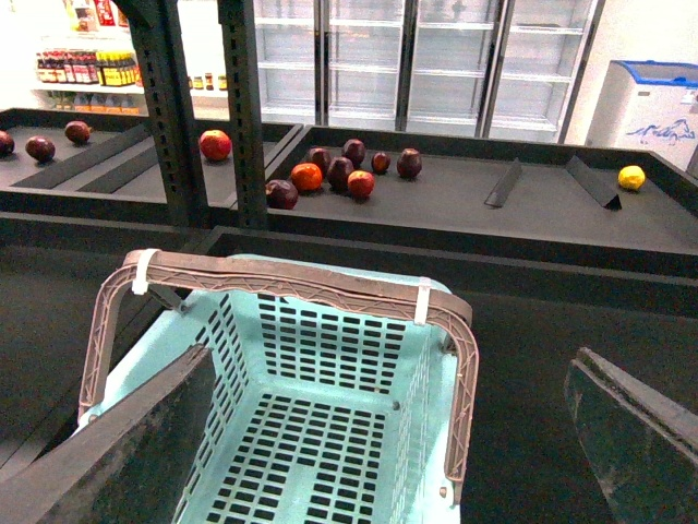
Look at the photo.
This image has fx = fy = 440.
[request] Estimate the distance that separates the surface at (506, 183) and the surface at (109, 335). Reply in plain English.
[reply] Estimated: 118.8cm.
[request] I need the actual distance from the surface at (80, 169) to the single yellow fruit located at (630, 176), not the on-screen one. Reply in plain English. Write "not visible" for anything that's not in the picture.
[reply] ~169.8cm
